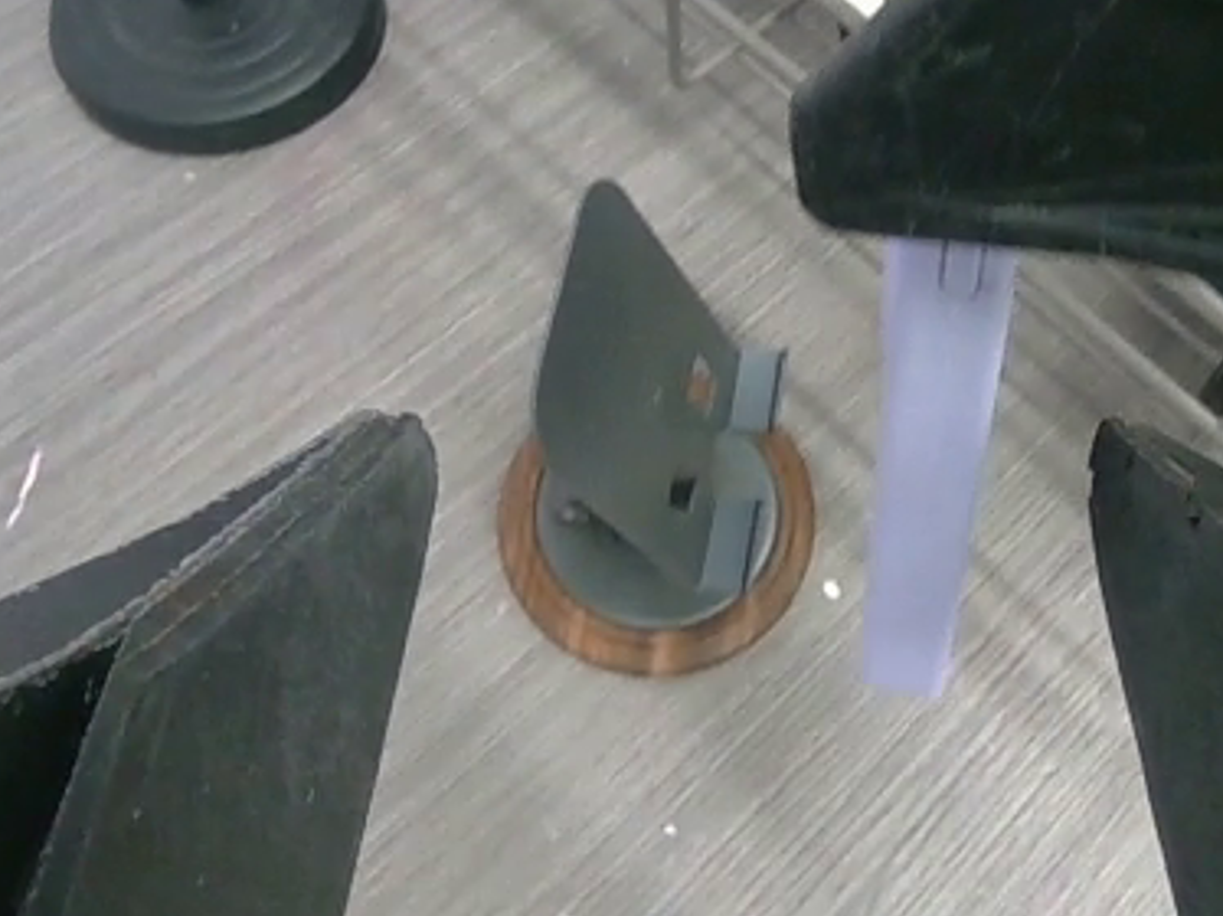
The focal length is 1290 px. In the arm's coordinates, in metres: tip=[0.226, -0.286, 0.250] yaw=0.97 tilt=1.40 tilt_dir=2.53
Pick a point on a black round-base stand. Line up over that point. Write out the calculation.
Black round-base stand: pixel (230, 76)
Going straight down, the gripper lands at: (758, 455)
Error right in the image ~ -0.165 m
Error up in the image ~ 0.219 m
Image right, in the arm's axes = (cos(yaw), sin(yaw)) = (cos(0.97), sin(0.97)) = (0.565, 0.825)
Image up, in the arm's axes = (-sin(yaw), cos(yaw)) = (-0.825, 0.565)
Move = error right * image right + error up * image up = -0.165 * (0.565, 0.825) + 0.219 * (-0.825, 0.565) = (-0.274, -0.012) m
Goal = tip + move = (0.226, -0.286) + (-0.274, -0.012) = (-0.048, -0.298) m
Length of the move = sqrt((-0.274)**2 + (-0.012)**2) = 0.274 m
Lined up before the move (within 0.02 m)? 0.274 >= 0.02, so no
